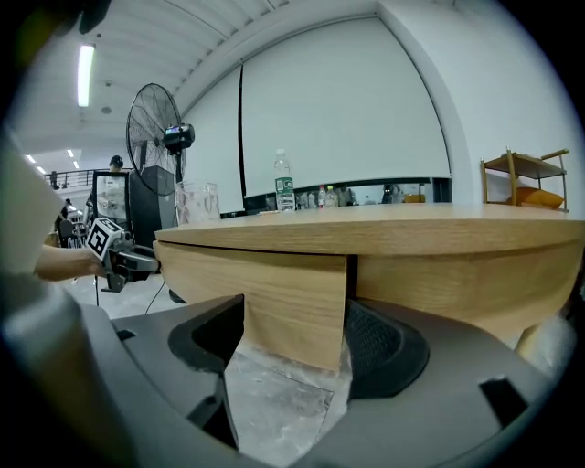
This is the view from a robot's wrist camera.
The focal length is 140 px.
Prompt: The spot at pixel [266, 199] is how far from the camera?
[A] 1.247 m
[B] 0.654 m
Response: [A] 1.247 m

Prompt: Order the spot at pixel [384, 194] and the spot at pixel [247, 139] by distance to the camera: which is closest?
[A] the spot at pixel [247, 139]
[B] the spot at pixel [384, 194]
Response: [B] the spot at pixel [384, 194]

Prompt: Which one's further back, the spot at pixel [384, 142] or the spot at pixel [263, 185]?
[A] the spot at pixel [384, 142]
[B] the spot at pixel [263, 185]
Response: [B] the spot at pixel [263, 185]

